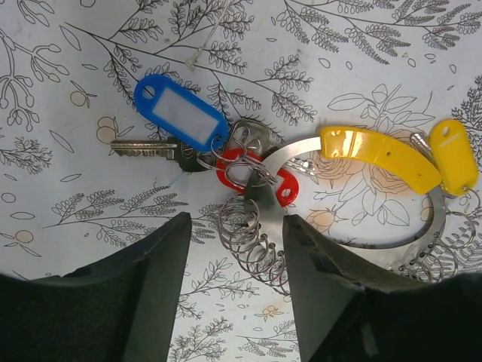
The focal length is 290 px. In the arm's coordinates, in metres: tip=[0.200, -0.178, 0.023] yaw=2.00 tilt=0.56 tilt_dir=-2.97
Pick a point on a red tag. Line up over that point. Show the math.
Red tag: at (286, 185)
Going straight down, the gripper lands at: (231, 208)
Error right in the image ≈ 0.030 m
Error up in the image ≈ 0.013 m
Image right, in the arm's axes = (cos(yaw), sin(yaw)) = (cos(2.00), sin(2.00)) = (-0.416, 0.909)
Image up, in the arm's axes = (-sin(yaw), cos(yaw)) = (-0.909, -0.416)
Move = error right × image right + error up × image up = 0.030 × (-0.416, 0.909) + 0.013 × (-0.909, -0.416) = (-0.024, 0.022) m
New position = tip + move = (0.200, -0.178) + (-0.024, 0.022) = (0.176, -0.156) m
Distance to move = √((-0.024)² + 0.022²) = 0.033 m
Lined up already (within 0.02 m)? 0.033 ≥ 0.02, so no
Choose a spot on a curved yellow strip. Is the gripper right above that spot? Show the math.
Curved yellow strip: at (376, 151)
Going straight down, the gripper lands at: (231, 208)
Error right in the image ≈ 0.079 m
Error up in the image ≈ 0.031 m
Image right, in the arm's axes = (cos(yaw), sin(yaw)) = (cos(2.00), sin(2.00)) = (-0.416, 0.909)
Image up, in the arm's axes = (-sin(yaw), cos(yaw)) = (-0.909, -0.416)
Move = error right × image right + error up × image up = 0.079 × (-0.416, 0.909) + 0.031 × (-0.909, -0.416) = (-0.061, 0.059) m
New position = tip + move = (0.200, -0.178) + (-0.061, 0.059) = (0.139, -0.119) m
Distance to move = √((-0.061)² + 0.059²) = 0.085 m
Lined up (within 0.02 m)? 0.085 ≥ 0.02, so no
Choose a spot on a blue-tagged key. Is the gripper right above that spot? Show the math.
Blue-tagged key: at (181, 113)
Going straight down, the gripper lands at: (231, 208)
Error right in the image ≈ -0.024 m
Error up in the image ≈ 0.053 m
Image right, in the arm's axes = (cos(yaw), sin(yaw)) = (cos(2.00), sin(2.00)) = (-0.416, 0.909)
Image up, in the arm's axes = (-sin(yaw), cos(yaw)) = (-0.909, -0.416)
Move = error right × image right + error up × image up = -0.024 × (-0.416, 0.909) + 0.053 × (-0.909, -0.416) = (-0.038, -0.044) m
New position = tip + move = (0.200, -0.178) + (-0.038, -0.044) = (0.162, -0.222) m
Distance to move = √((-0.038)² + (-0.044)²) = 0.058 m
Lined up (within 0.02 m)? 0.058 ≥ 0.02, so no
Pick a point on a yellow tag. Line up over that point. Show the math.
Yellow tag: at (454, 154)
Going straight down, the gripper lands at: (231, 208)
Error right in the image ≈ 0.129 m
Error up in the image ≈ 0.028 m
Image right, in the arm's axes = (cos(yaw), sin(yaw)) = (cos(2.00), sin(2.00)) = (-0.416, 0.909)
Image up, in the arm's axes = (-sin(yaw), cos(yaw)) = (-0.909, -0.416)
Move = error right × image right + error up × image up = 0.129 × (-0.416, 0.909) + 0.028 × (-0.909, -0.416) = (-0.079, 0.106) m
New position = tip + move = (0.200, -0.178) + (-0.079, 0.106) = (0.121, -0.072) m
Distance to move = √((-0.079)² + 0.106²) = 0.132 m
Lined up already (within 0.02 m)? 0.132 ≥ 0.02, so no
